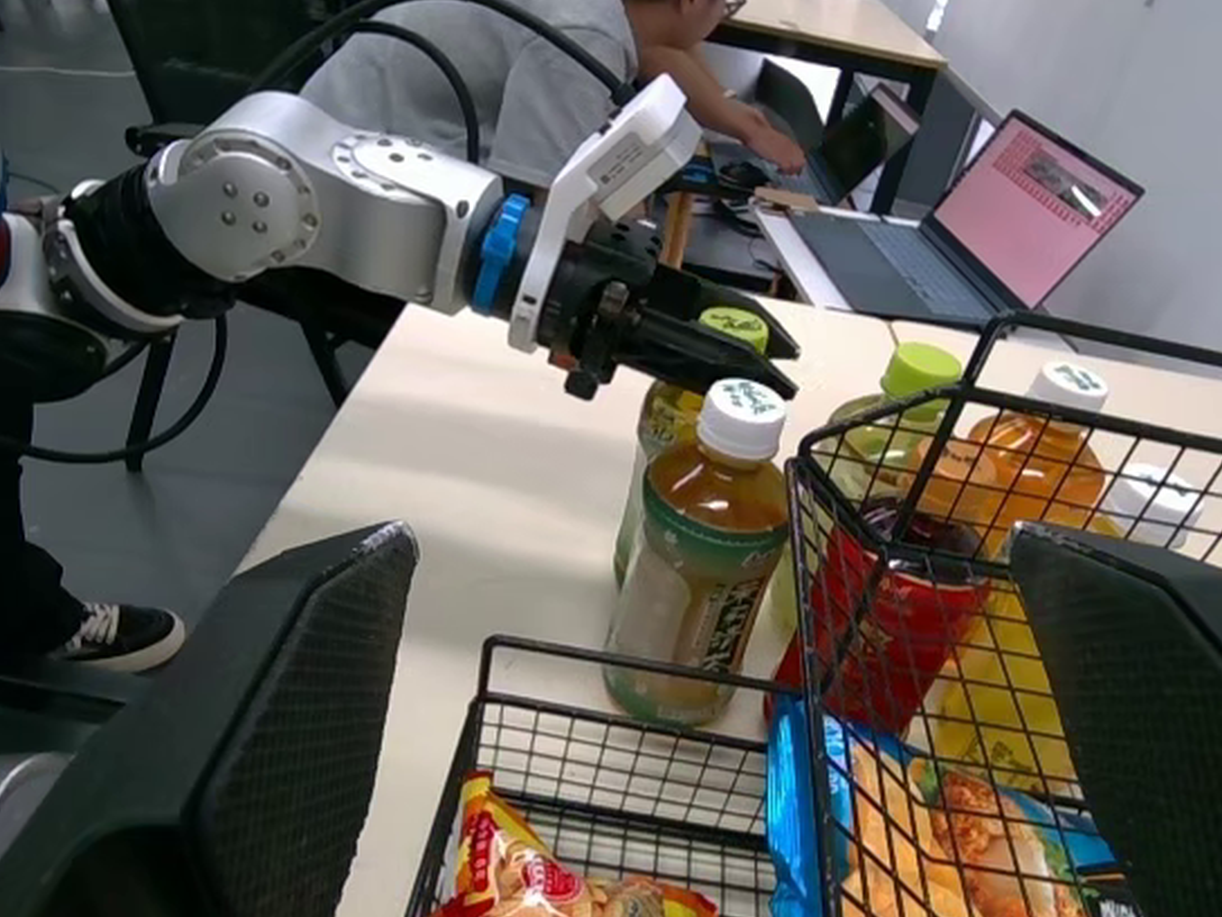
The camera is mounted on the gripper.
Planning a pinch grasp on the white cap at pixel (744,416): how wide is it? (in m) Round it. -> 0.03 m
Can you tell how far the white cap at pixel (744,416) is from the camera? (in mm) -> 296 mm
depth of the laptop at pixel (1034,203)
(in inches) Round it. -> 46 in
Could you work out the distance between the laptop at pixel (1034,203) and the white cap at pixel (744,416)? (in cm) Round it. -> 105 cm
